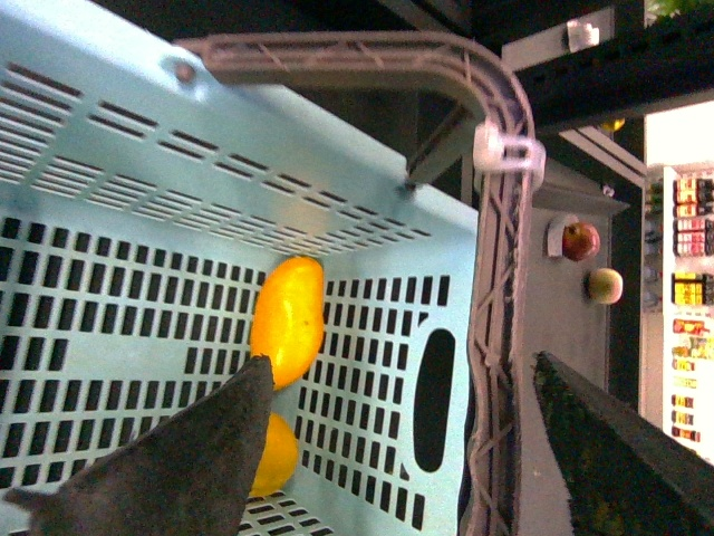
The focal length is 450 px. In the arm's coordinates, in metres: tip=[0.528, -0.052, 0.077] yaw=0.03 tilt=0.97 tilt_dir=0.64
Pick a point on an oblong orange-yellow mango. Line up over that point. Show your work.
Oblong orange-yellow mango: at (287, 318)
Going straight down, the gripper lands at: (21, 289)
Gap right in the picture ≈ 0.168 m
Gap up in the picture ≈ -0.027 m
Picture right, in the arm's axes = (cos(yaw), sin(yaw)) = (cos(0.03), sin(0.03)) = (1.000, 0.030)
Picture up, in the arm's axes = (-sin(yaw), cos(yaw)) = (-0.030, 1.000)
Move = gap right × picture right + gap up × picture up = 0.168 × (1.000, 0.030) + (-0.027) × (-0.030, 1.000) = (0.169, -0.022) m
Goal = tip + move = (0.528, -0.052) + (0.169, -0.022) = (0.697, -0.074) m
Distance to move = √(0.169² + (-0.022)²) = 0.170 m
Already lined up (within 0.02 m)? 0.170 ≥ 0.02, so no
